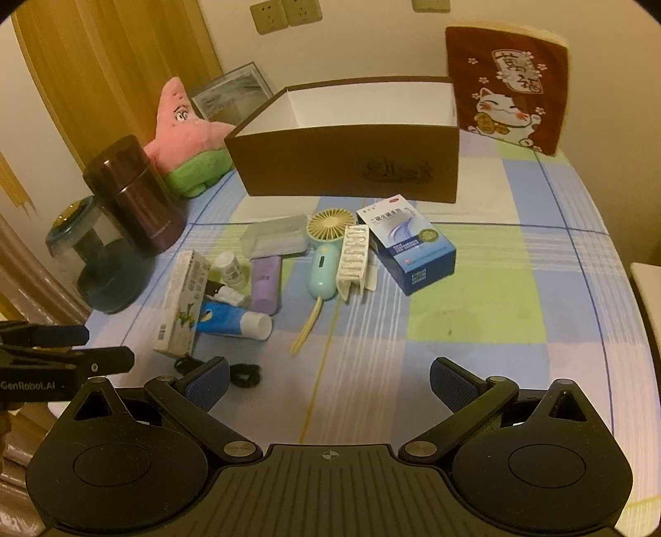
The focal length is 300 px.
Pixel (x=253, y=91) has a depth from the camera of 64.9 centimetres.
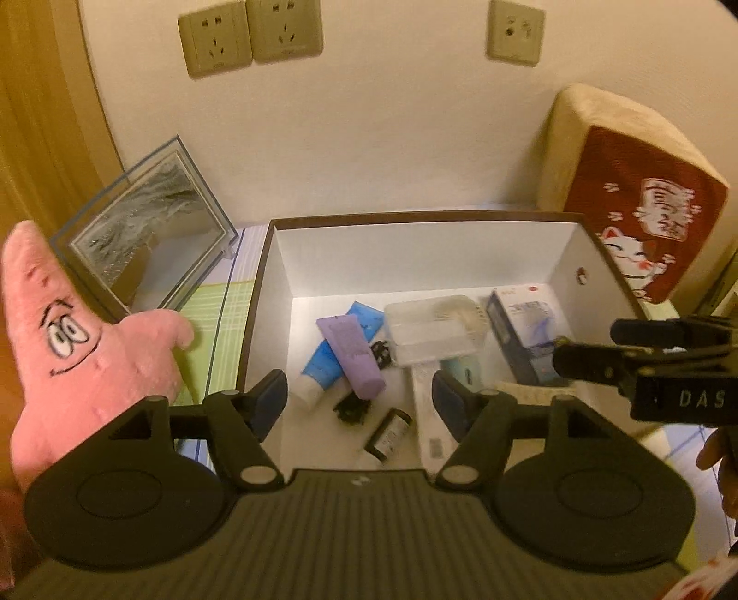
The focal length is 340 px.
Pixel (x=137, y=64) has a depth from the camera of 29.1 centimetres.
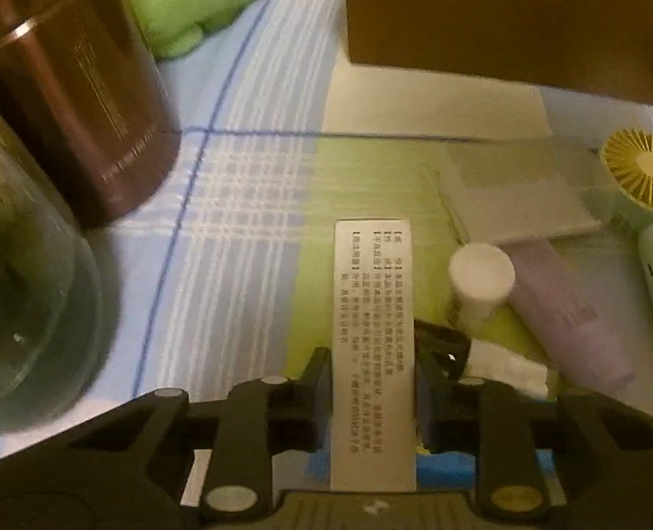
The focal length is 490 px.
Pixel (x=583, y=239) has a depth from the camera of 24.1 centimetres.
